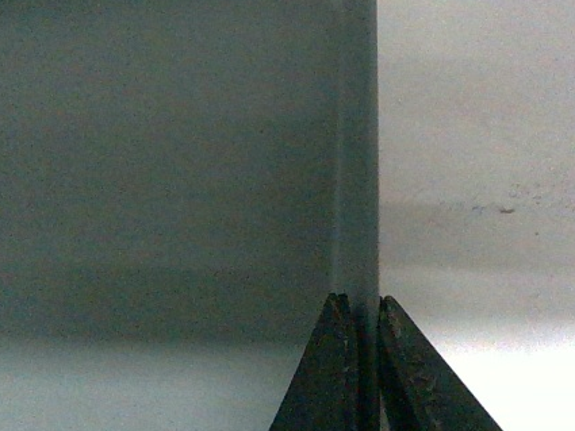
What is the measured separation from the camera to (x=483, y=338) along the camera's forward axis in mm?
139

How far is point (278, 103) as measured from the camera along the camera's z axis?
13.9cm

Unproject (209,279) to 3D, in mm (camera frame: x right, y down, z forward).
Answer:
(-17, 13, 116)

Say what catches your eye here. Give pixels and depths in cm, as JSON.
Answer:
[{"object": "tray", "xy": [107, 126], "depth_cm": 14.3}]

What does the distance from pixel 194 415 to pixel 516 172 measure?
11.7 cm

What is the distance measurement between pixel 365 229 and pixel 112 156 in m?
0.066

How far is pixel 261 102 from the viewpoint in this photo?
0.459 ft

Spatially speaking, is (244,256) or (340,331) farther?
(244,256)

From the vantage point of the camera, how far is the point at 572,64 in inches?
7.19

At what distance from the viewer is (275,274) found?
11.5cm

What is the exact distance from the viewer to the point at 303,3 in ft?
0.510

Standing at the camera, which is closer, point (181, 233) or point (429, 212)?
point (181, 233)

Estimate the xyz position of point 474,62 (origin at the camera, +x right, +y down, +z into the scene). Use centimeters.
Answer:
(6.6, -5.4, 18.8)

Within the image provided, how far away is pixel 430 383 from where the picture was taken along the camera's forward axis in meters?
0.076

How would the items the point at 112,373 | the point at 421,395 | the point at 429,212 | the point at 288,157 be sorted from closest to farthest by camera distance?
1. the point at 421,395
2. the point at 112,373
3. the point at 288,157
4. the point at 429,212

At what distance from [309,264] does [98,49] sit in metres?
0.095

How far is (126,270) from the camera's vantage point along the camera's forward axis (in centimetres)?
12.0

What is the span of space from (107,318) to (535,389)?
10.2 centimetres
